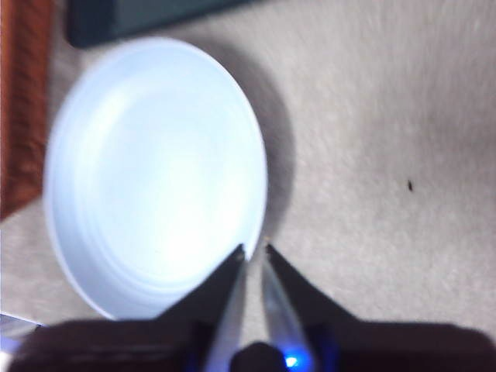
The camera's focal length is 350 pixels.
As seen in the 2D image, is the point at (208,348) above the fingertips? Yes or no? No
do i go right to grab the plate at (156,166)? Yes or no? No
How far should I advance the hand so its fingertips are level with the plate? 0.148 m
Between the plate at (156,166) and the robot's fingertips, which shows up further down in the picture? The robot's fingertips
